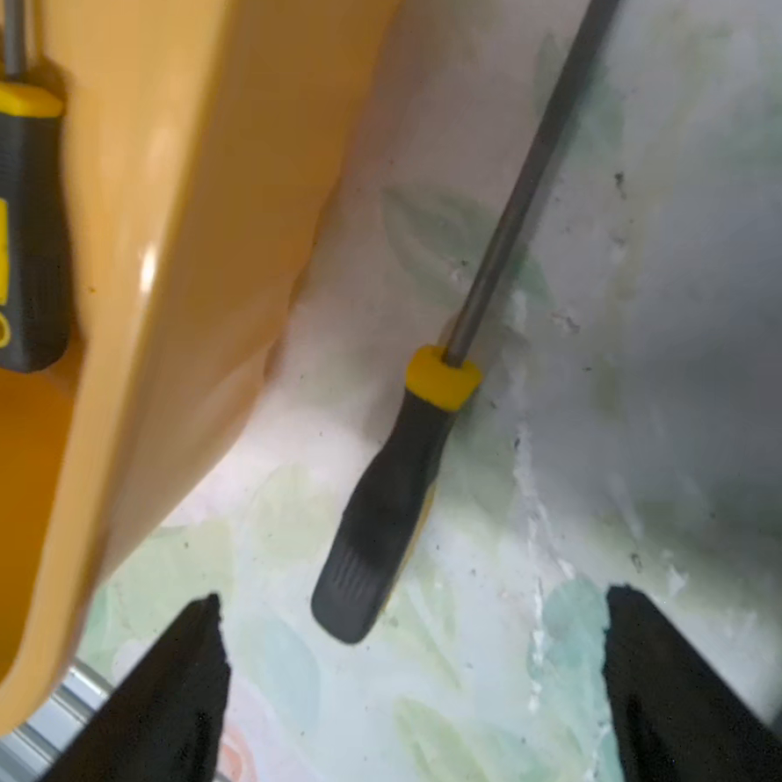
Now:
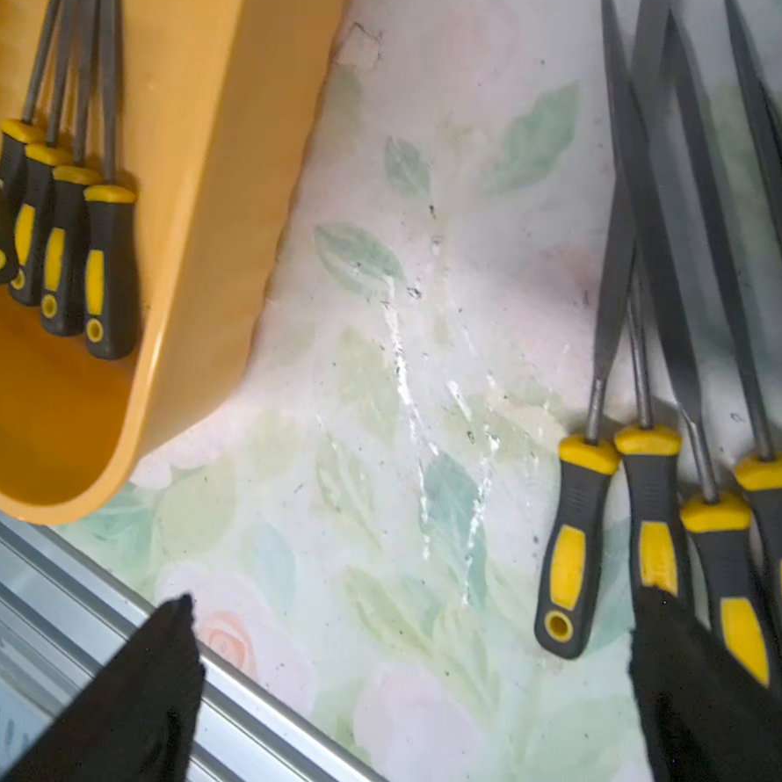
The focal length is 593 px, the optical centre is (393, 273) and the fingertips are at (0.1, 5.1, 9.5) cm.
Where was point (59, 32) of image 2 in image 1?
out of view
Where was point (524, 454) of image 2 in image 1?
[730, 604]
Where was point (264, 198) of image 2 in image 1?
[309, 130]
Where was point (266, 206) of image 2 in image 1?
[310, 147]
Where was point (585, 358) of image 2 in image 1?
out of view
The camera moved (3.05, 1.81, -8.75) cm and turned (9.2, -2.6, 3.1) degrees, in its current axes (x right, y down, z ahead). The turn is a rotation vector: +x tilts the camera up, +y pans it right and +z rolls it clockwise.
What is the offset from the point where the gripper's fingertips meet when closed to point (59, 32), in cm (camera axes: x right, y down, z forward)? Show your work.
Same point in image 1: out of view, so can't triangulate
Depth ≈ 22.1 cm
Right of the camera ≈ -12.5 cm
Down from the camera ≈ -8.4 cm
Offset = (right, down, depth) − fingertips = (-12.5, -8.4, 22.1) − (0.1, 5.1, 9.5) = (-12.6, -13.5, 12.6) cm
If I closed now, would that point be between the fingertips? no
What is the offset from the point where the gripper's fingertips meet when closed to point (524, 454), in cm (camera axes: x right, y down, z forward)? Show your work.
Same point in image 1: (730, 604)
Lens distortion: small
Without the rotation = (730, 604) rotated by (-9.2, 2.6, -3.1) degrees = (831, 732)
Disparity in x = 831 − 524 = 307 px
Pixels from centre = 831 − 393 = 438 px
Depth = (focal length × move right − pixels from centre × move ahead) ÷ disparity = (593 × 3.05 − 438 × (-8.75)) ÷ 307 = (1808.65 − (-3832.5)) ÷ 307 = 5641.15 ÷ 307 = 18.4 cm
Right of the camera ≈ 4.1 cm
Down from the camera ≈ 5.2 cm
Offset = (right, down, depth) − fingertips = (4.1, 5.2, 18.4) − (0.1, 5.1, 9.5) = (4.0, 0.1, 8.9) cm
If I closed now, would that point be between the fingertips? no
